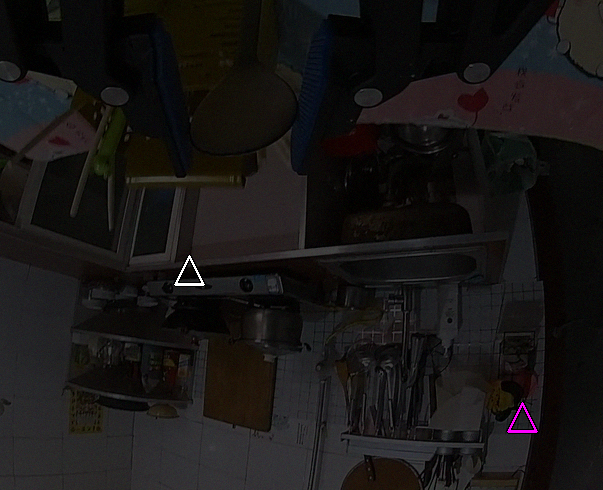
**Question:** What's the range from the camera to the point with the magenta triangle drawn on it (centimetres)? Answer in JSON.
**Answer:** {"estimate_cm": 111.8}

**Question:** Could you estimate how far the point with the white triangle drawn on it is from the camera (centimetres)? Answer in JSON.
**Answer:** {"estimate_cm": 138.8}

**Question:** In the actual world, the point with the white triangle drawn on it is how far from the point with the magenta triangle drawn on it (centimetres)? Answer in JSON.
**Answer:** {"estimate_cm": 146.0}

